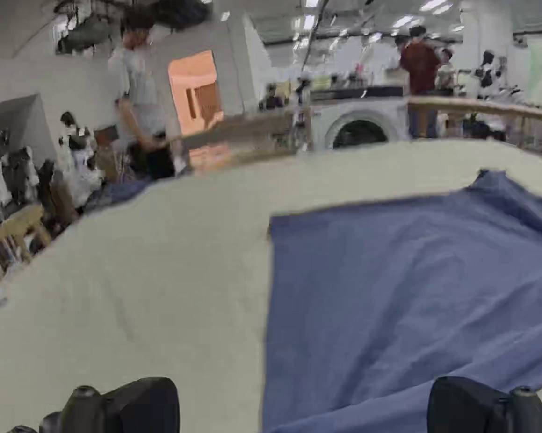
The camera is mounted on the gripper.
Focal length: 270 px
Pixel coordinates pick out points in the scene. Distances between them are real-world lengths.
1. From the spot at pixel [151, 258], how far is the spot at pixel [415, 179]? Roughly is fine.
26 inches
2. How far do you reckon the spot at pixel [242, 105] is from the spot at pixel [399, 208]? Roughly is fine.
244 inches
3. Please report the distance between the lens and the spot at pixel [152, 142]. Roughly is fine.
63 inches
